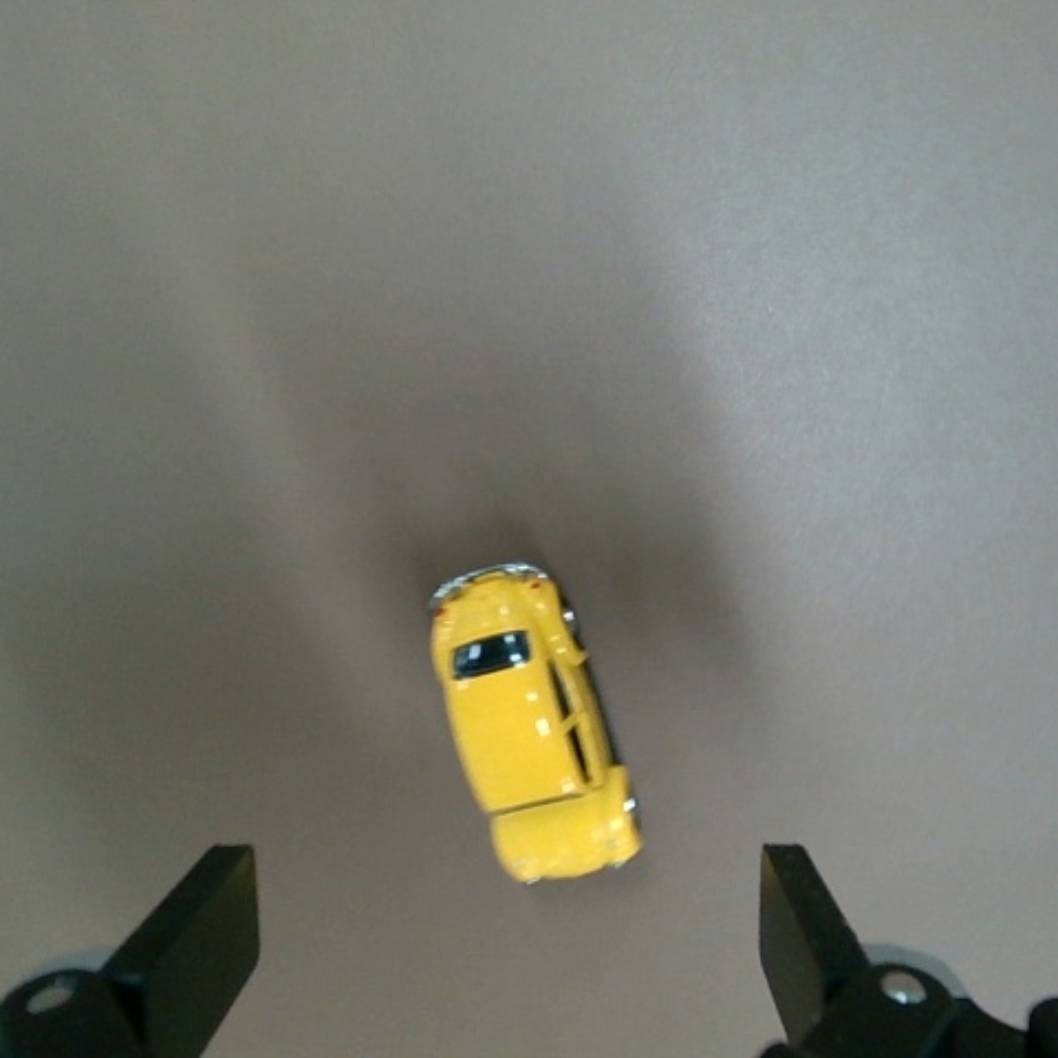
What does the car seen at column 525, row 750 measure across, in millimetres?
47 millimetres
